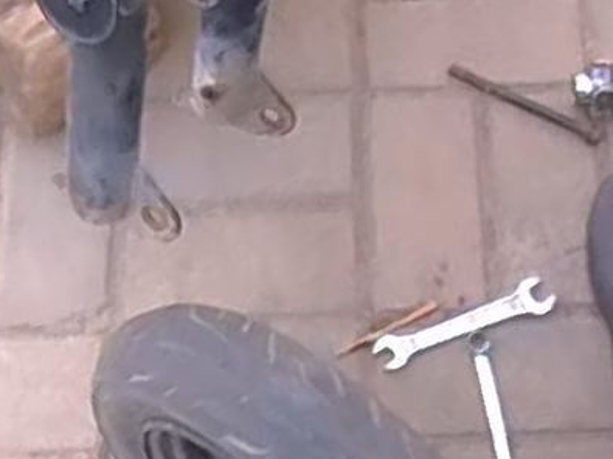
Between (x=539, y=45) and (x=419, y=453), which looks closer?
(x=419, y=453)

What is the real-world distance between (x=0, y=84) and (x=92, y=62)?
1.290 ft

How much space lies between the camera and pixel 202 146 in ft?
3.031

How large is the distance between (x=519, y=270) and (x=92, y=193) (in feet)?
1.375

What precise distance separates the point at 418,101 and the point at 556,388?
0.919 feet

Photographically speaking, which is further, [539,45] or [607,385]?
[539,45]

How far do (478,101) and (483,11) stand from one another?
0.095m

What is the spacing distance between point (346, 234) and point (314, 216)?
0.033 m

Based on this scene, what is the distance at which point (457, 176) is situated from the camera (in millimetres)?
912

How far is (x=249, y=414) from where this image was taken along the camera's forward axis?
48.3 cm

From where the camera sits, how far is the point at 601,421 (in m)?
0.834

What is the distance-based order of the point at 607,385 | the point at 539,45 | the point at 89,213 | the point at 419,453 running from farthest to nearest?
1. the point at 539,45
2. the point at 607,385
3. the point at 89,213
4. the point at 419,453

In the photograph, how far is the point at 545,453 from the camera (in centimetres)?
82.7

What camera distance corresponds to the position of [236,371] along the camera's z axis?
1.638 feet

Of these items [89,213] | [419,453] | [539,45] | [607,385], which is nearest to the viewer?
[419,453]

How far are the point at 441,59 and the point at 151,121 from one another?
10.35 inches

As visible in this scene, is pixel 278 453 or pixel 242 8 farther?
pixel 242 8

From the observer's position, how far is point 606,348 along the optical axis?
0.853m

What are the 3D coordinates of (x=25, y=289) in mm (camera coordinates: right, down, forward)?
(-231, 50, 903)

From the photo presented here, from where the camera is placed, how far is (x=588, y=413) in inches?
32.93

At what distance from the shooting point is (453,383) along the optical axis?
85.0 cm

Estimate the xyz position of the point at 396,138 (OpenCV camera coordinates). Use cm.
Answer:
(7.8, -7.8, 92.7)

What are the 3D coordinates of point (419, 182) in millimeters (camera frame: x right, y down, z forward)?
(96, -40, 908)
